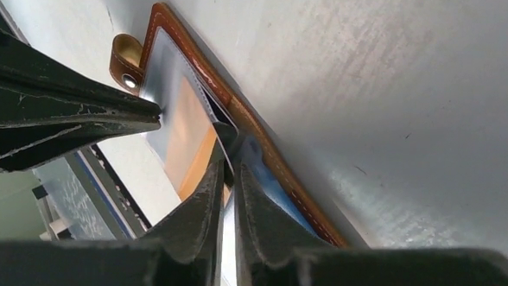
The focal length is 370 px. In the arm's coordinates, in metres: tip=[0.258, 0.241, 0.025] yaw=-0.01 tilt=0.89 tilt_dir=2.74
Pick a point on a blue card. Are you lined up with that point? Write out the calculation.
Blue card: pixel (269, 179)
Spot straight below the gripper: (255, 154)
Gap right in the image ≈ 0.015 m
Gap up in the image ≈ 0.000 m
Image right, in the arm's axes = (cos(yaw), sin(yaw)) = (cos(-0.01), sin(-0.01)) = (1.000, -0.010)
Image up, in the arm's axes = (-sin(yaw), cos(yaw)) = (0.010, 1.000)
Move = gap right × image right + gap up × image up = 0.015 × (1.000, -0.010) + 0.000 × (0.010, 1.000) = (0.015, 0.000) m
New position = tip + move = (0.258, 0.241) + (0.015, 0.000) = (0.273, 0.241) m
Length of the move = √(0.015² + 0.000²) = 0.015 m
Lined up (within 0.02 m)? 0.015 < 0.02, so yes
